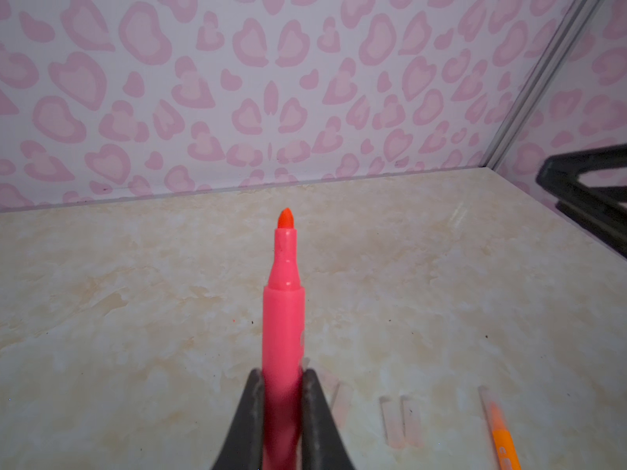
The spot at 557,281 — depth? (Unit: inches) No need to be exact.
19 in

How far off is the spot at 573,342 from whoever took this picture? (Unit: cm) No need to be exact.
40 cm

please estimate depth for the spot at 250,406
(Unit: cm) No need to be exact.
7 cm

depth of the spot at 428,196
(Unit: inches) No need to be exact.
24 in

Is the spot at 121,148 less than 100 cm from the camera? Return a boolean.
true

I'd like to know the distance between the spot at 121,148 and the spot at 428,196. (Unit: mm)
622 mm

